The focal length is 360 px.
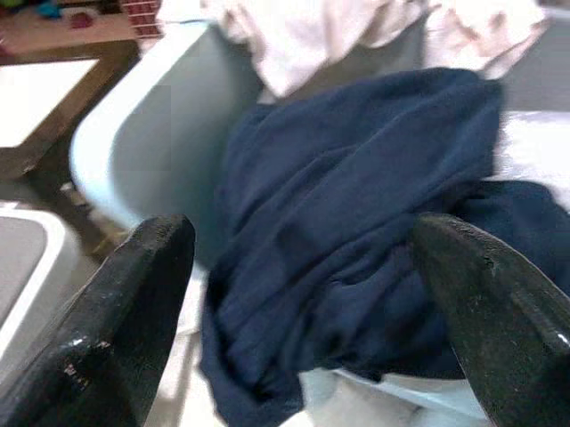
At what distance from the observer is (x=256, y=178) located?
0.206 meters

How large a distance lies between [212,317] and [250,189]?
0.078 meters

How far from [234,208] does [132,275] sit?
149 mm

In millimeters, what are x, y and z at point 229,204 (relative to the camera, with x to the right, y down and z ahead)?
(-35, -6, 221)

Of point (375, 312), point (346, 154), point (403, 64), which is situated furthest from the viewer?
point (403, 64)

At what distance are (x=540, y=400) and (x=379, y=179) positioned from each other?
12.2 cm

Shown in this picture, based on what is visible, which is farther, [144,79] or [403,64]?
[403,64]

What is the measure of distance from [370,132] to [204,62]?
0.131 m

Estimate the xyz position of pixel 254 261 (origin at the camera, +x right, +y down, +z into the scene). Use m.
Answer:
(-0.017, 0.025, 0.193)

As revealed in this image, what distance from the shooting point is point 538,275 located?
0.222ft

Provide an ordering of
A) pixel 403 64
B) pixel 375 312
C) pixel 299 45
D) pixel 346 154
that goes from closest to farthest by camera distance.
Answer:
pixel 375 312
pixel 346 154
pixel 299 45
pixel 403 64

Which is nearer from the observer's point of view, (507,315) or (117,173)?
(507,315)

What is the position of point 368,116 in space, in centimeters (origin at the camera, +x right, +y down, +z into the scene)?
(4.6, -5.6, 20.7)

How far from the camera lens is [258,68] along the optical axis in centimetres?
27.9

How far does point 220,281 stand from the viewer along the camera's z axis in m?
0.211

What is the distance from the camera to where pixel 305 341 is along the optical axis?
164 mm

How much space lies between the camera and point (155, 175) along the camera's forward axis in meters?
0.230

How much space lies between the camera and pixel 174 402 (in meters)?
0.697

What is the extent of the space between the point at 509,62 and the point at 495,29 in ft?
0.152

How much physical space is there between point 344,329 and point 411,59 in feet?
0.996

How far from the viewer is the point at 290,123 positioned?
21.3cm

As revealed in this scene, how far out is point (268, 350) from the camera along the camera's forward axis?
184 millimetres

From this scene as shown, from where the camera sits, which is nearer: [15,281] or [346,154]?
[346,154]
